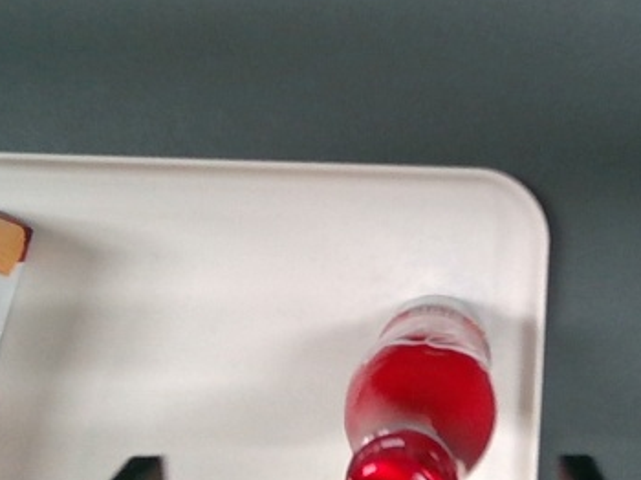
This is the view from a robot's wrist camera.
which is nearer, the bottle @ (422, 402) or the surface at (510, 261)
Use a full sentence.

The bottle @ (422, 402) and the surface at (510, 261) differ in depth, and the closer of them is the bottle @ (422, 402).

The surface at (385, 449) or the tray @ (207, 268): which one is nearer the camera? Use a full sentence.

Of the surface at (385, 449) and the tray @ (207, 268), the lower depth value goes to the surface at (385, 449).

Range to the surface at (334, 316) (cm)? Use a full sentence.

From the viewpoint of this photo, the surface at (334, 316) is 35.1 cm away.

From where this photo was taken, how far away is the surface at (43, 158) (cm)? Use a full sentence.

The camera is separated from the surface at (43, 158) by 37.2 cm.

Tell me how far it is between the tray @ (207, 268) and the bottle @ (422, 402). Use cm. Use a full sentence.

The Euclidean distance from the tray @ (207, 268) to the bottle @ (422, 402) measures 17.8 cm.

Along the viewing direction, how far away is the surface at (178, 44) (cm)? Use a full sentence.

The camera is separated from the surface at (178, 44) by 36.3 cm.

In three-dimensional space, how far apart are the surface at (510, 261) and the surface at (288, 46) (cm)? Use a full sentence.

The surface at (288, 46) lies at a distance from the surface at (510, 261) of about 15.2 cm.

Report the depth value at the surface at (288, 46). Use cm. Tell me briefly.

The surface at (288, 46) sits 35.3 cm from the camera.

